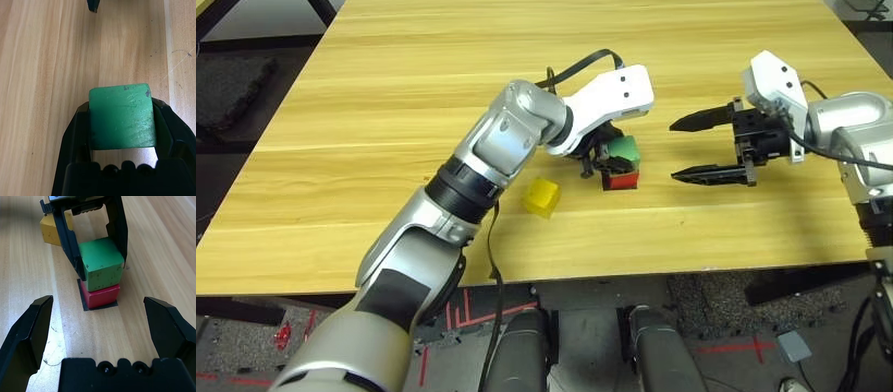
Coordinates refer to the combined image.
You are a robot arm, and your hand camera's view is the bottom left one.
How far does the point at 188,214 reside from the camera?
351 mm

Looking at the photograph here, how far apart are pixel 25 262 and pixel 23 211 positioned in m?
0.13

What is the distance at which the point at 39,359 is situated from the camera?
0.292ft

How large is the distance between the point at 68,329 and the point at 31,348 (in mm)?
132

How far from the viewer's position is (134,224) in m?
0.32

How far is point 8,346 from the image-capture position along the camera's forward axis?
0.07 m

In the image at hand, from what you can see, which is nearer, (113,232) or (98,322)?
(113,232)

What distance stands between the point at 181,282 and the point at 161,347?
191mm

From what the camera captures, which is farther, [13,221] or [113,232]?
[13,221]

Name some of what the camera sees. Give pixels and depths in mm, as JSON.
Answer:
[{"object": "green block", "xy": [102, 263], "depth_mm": 169}, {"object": "red block", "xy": [99, 295], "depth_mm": 204}]

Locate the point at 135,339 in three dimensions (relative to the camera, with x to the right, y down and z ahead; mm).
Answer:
(48, 58, 211)

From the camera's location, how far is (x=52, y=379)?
18.0 cm

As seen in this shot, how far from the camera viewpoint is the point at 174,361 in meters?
0.07

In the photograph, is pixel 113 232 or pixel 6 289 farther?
pixel 6 289

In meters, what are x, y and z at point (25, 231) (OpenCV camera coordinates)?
(-0.133, -0.115, 0.288)

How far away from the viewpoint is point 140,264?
0.905 ft

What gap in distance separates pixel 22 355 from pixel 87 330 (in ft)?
0.46

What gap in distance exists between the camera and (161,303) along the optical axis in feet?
0.36
